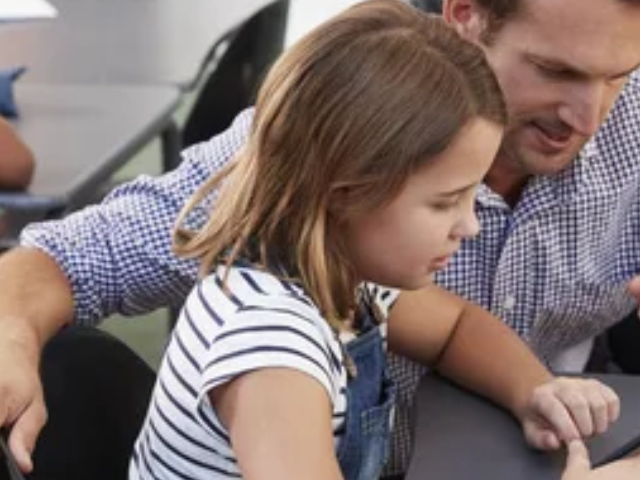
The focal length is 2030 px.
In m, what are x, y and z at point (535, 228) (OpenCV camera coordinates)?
(0.23, -0.01, 2.14)

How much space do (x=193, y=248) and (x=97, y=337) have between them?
16cm

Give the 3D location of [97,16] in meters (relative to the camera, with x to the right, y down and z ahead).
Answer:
(-0.45, -0.45, 4.12)

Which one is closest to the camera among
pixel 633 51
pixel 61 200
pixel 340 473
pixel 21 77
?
pixel 340 473

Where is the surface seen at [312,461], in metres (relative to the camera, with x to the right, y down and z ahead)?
(-0.01, 0.17, 1.56)

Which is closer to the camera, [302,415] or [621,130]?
[302,415]

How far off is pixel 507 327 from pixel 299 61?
0.44m

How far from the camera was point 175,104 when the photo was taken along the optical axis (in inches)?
132

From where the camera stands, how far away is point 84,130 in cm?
312

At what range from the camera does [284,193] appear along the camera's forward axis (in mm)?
1719

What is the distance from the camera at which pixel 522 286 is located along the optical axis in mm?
2161

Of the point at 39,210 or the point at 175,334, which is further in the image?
the point at 39,210

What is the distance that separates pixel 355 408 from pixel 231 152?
0.41m

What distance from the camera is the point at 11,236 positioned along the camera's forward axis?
3.17 meters

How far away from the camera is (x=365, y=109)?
67.0 inches

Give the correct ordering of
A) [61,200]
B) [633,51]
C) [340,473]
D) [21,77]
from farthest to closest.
[21,77] > [61,200] > [633,51] > [340,473]

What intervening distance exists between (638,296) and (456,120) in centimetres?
33

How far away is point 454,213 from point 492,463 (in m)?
0.23

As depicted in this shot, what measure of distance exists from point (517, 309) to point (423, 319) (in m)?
0.22

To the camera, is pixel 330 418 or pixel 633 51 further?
pixel 633 51

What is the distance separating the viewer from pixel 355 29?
1746 mm

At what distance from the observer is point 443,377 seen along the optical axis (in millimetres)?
1987

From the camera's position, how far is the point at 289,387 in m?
1.61
